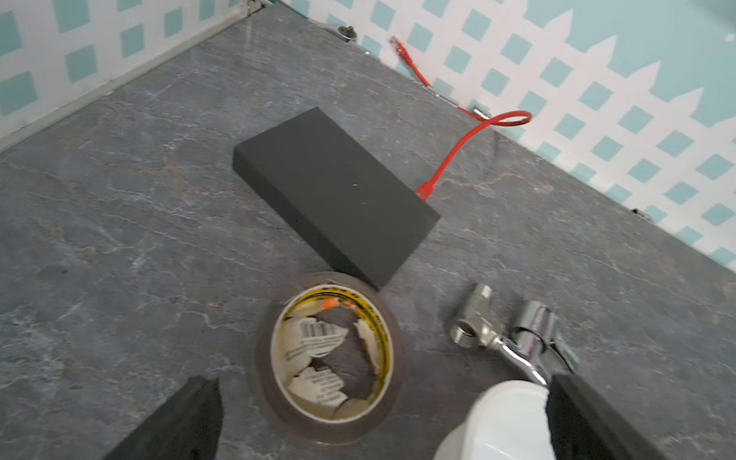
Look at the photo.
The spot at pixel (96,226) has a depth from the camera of twenty-six centimetres.
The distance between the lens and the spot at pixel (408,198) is thirty-four centimetres.
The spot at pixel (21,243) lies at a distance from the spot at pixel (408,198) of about twenty-seven centimetres.
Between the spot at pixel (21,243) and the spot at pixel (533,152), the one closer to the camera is the spot at pixel (21,243).
